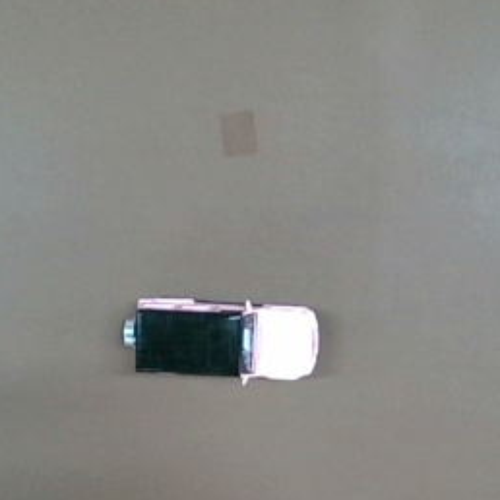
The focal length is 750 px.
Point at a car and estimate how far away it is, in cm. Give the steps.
Position in the image: (179, 336)
Opposite edges: (122, 337), (318, 344)
Apparent size = sqrt((318 - 122)^2 + (344 - 337)^2) = 196 px
True size: about 13.5 cm
Depth = focal length * true size / apparent size = 750 * 13.5 / 196 = 51.7 cm
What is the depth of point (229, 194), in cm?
52.4
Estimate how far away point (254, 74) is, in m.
0.511
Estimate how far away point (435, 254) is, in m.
0.526
